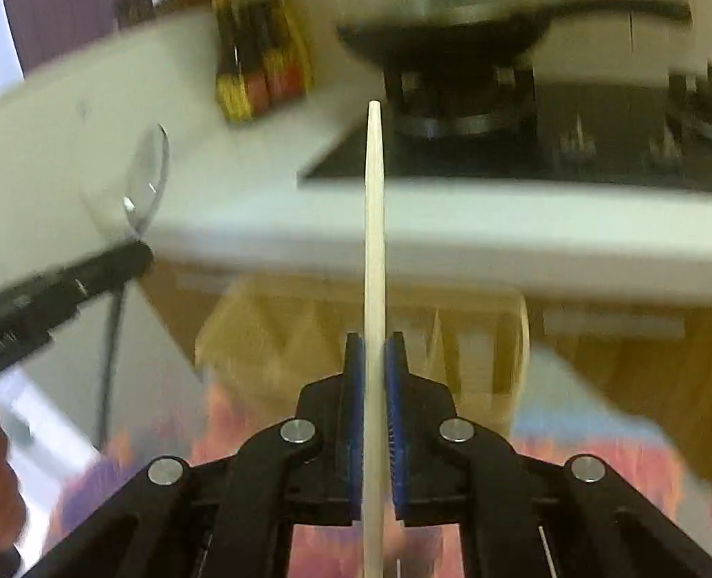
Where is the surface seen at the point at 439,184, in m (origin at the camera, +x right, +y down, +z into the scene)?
(0.083, -0.104, 0.406)

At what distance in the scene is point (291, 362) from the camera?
265 mm

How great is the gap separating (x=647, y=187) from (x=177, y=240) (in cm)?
53.6

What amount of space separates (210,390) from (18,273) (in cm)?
35.9

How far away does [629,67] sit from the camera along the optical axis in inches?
24.07

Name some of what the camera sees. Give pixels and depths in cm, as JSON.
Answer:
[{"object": "pale chopstick", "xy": [374, 212], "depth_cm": 13.6}, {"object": "colourful mat", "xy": [314, 574], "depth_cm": 25.7}, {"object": "black gas hob", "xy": [583, 144], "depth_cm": 36.8}, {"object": "pale divided utensil tray", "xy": [318, 329], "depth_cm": 28.2}]

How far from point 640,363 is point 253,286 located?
0.380 meters

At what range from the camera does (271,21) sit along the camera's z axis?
72.3cm

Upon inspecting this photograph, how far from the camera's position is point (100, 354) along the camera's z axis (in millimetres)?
612

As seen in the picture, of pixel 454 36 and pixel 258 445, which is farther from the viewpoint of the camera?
pixel 454 36

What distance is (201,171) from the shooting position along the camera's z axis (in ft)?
2.008

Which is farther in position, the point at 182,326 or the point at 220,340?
the point at 182,326

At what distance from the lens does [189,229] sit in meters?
0.477

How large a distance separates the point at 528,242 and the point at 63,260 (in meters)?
0.624

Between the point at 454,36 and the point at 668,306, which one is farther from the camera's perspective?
the point at 454,36

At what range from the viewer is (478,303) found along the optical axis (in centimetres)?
22.8

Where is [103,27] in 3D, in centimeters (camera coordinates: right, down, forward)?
(-82.9, -80.5, 98.1)

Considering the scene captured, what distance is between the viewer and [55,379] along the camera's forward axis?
53.4cm
